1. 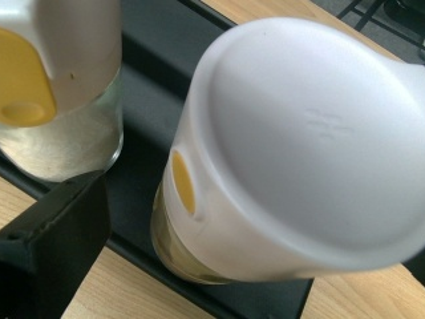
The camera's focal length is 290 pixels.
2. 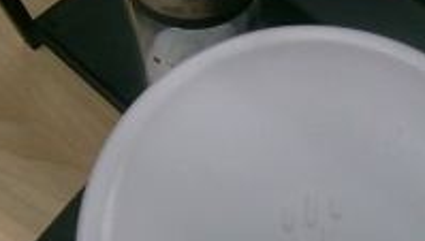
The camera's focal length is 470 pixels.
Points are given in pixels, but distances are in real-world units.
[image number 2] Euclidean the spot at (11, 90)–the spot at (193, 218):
25.3 cm
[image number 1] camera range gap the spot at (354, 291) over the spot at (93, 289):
3.4 cm
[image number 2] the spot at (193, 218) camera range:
7.1 cm
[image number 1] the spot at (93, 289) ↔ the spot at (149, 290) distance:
3.5 cm
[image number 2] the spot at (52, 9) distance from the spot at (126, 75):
7.1 cm
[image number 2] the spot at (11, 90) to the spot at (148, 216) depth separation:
22.1 cm
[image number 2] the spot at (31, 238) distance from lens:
25.3 cm
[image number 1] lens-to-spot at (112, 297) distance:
18.3 cm
